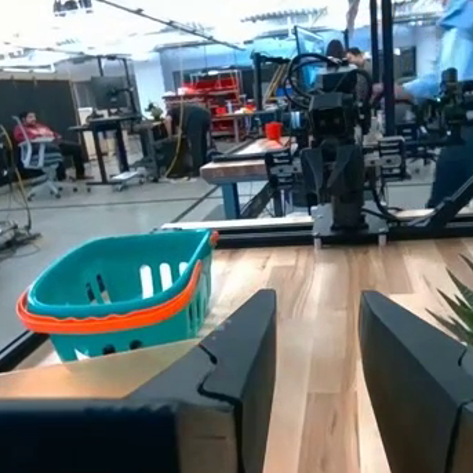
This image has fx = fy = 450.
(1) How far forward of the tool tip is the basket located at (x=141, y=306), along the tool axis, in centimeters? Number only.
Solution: 25.0
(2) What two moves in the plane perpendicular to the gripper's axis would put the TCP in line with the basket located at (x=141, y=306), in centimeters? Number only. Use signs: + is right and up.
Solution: [-13.7, -13.7]
